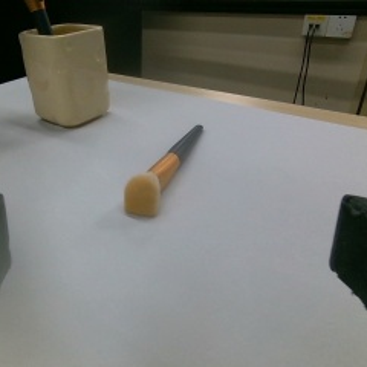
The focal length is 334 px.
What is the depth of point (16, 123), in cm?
44.0
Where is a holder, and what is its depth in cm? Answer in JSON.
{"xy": [67, 72], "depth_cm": 37.5}
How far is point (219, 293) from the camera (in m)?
0.19
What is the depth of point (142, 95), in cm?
51.0
